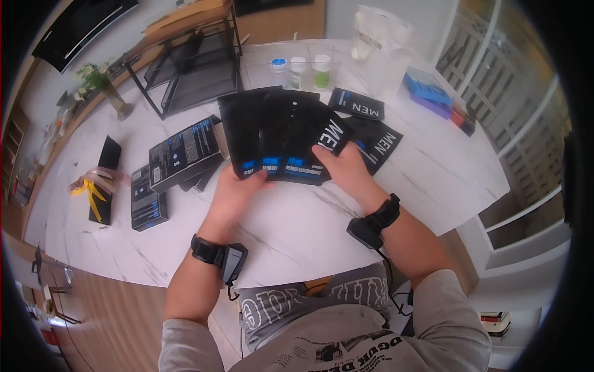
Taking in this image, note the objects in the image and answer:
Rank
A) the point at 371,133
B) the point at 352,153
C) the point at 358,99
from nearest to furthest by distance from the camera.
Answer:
the point at 352,153
the point at 371,133
the point at 358,99

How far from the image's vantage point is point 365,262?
1.070ft

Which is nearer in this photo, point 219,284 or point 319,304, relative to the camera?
point 219,284

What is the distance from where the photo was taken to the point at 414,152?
42.1cm

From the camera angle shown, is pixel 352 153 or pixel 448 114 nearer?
pixel 352 153

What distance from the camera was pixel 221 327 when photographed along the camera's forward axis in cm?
94.9

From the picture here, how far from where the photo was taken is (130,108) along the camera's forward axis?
57.9 cm

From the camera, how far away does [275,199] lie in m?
0.383

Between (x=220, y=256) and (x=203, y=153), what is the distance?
0.189 meters

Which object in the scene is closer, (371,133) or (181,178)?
(181,178)

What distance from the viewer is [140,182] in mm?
396

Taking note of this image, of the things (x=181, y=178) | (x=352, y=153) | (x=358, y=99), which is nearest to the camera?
(x=352, y=153)

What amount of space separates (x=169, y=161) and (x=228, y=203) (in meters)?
0.168

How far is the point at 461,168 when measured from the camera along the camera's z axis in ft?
1.317

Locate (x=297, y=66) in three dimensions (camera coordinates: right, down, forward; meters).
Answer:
(0.030, -0.308, 0.447)

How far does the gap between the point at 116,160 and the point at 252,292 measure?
65.1 centimetres

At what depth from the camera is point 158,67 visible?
0.460 meters

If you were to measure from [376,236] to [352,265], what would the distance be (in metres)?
0.081

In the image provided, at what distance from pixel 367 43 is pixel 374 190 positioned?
0.423 m

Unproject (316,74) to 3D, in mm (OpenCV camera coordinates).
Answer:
(83, -293, 463)

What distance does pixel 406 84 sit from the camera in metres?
0.512

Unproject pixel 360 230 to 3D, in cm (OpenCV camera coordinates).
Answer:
(12.4, 8.2, 29.5)

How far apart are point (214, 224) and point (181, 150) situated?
0.173 m
